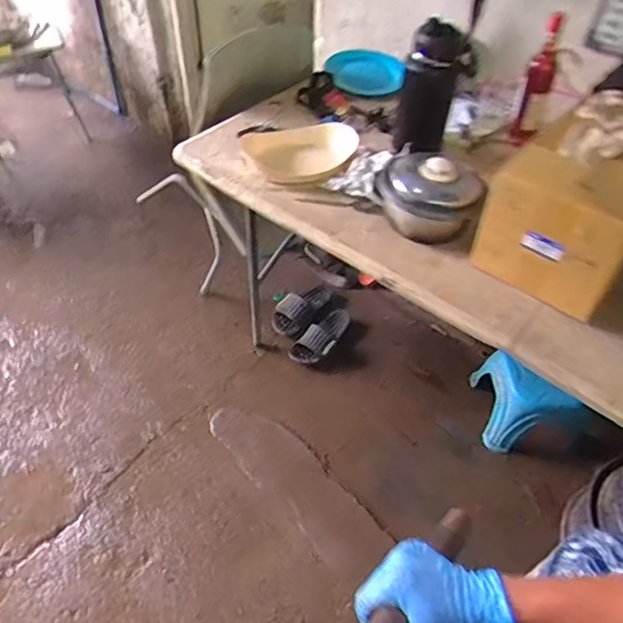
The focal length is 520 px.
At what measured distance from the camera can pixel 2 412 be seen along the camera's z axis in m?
1.558

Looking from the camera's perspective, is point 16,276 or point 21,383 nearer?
point 21,383

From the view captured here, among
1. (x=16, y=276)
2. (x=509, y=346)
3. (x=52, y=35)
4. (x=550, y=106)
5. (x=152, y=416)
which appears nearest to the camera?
(x=509, y=346)

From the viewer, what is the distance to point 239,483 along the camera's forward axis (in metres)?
1.452

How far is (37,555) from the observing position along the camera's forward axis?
132.0cm

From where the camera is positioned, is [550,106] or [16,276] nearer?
[550,106]

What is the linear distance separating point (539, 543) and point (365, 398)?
2.020 ft

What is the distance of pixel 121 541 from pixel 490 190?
1.217m

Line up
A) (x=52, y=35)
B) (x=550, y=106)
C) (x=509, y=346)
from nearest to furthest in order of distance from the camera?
(x=509, y=346) → (x=550, y=106) → (x=52, y=35)

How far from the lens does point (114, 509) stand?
55.07 inches

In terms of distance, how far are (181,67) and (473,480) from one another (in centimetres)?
190.5

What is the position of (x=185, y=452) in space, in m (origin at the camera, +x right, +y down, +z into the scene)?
(-0.363, 0.405, 1.500)

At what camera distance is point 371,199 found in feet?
3.628

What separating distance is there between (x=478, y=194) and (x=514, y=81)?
0.482 metres

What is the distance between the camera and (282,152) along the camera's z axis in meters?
1.240

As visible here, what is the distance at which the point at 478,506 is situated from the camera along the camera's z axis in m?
1.488

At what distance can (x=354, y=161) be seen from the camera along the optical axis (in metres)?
1.130

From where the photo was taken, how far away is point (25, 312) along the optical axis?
190.1cm

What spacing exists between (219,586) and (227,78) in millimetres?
1266

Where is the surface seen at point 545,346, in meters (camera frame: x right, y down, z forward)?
(0.394, 0.059, 0.883)

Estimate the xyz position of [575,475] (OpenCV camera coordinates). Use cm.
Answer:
(71.7, 44.6, 142.1)

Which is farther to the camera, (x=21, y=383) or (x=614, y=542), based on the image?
(x=21, y=383)

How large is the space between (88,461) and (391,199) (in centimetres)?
111.1
